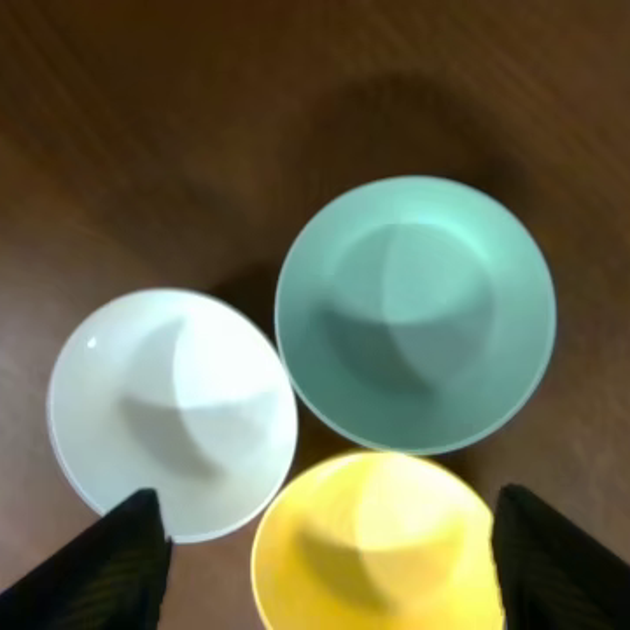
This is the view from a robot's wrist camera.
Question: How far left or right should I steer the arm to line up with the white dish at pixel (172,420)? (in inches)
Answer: 3.5 inches left.

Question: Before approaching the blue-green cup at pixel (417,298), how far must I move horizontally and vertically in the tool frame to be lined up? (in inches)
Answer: 1.6 inches right, 1.9 inches down.

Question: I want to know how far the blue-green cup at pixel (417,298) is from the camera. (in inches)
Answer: 11.4 inches.

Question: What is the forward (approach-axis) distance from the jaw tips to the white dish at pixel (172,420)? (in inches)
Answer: 7.2 inches.

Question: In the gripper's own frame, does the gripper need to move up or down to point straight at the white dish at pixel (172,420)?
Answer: Down.

